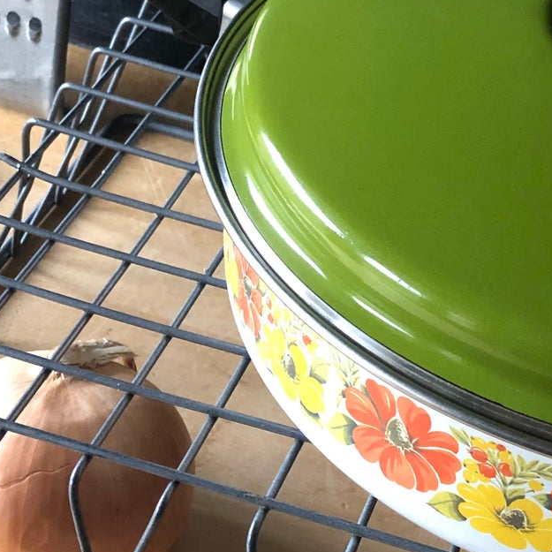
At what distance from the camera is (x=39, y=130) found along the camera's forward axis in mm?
981

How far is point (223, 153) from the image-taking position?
49 centimetres

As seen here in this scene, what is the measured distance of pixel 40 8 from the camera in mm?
919

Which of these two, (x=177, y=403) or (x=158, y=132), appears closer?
(x=177, y=403)

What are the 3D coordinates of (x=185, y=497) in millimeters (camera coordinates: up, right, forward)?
(-122, -49, 700)

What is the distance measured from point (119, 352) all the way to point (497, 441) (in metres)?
0.31

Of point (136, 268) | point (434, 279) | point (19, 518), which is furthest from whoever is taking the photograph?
point (136, 268)

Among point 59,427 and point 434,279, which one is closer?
point 434,279

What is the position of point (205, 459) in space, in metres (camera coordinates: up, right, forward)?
(-0.11, -0.04, 0.76)

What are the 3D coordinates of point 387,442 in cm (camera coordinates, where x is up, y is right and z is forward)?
(-6, 4, 44)

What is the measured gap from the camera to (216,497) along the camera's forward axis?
75 centimetres

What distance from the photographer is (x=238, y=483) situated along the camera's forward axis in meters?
0.75

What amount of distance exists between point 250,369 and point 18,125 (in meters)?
0.30

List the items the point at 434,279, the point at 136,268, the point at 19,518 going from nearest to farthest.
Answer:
1. the point at 434,279
2. the point at 19,518
3. the point at 136,268

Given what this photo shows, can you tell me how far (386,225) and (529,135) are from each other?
0.21 feet

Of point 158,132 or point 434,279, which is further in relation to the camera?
point 158,132

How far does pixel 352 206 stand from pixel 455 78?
7 cm

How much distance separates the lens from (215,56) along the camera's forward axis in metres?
0.55

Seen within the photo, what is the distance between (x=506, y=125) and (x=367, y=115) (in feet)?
0.17

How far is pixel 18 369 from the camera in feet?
2.27

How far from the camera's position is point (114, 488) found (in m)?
0.66

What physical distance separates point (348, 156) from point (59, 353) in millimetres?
241

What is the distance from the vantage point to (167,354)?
0.82 metres
